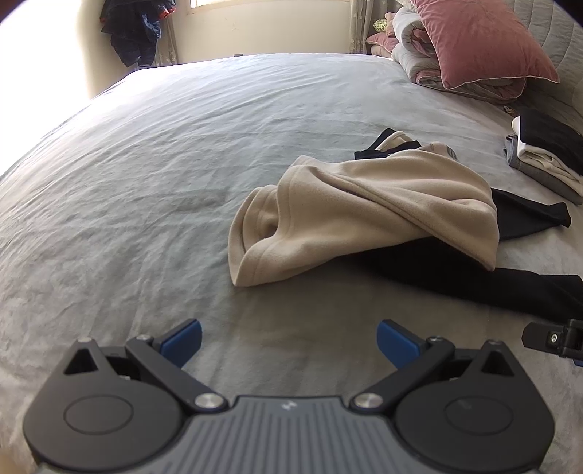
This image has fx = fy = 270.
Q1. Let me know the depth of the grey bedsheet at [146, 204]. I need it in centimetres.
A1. 30.9 cm.

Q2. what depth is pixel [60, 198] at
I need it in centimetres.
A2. 34.7 cm.

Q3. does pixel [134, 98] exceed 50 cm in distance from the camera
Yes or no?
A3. Yes.

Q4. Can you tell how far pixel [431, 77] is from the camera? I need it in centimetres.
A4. 67.4 cm.

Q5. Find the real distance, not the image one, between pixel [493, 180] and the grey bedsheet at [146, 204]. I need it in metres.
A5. 0.509 m.

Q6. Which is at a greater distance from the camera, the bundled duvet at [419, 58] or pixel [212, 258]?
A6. The bundled duvet at [419, 58].

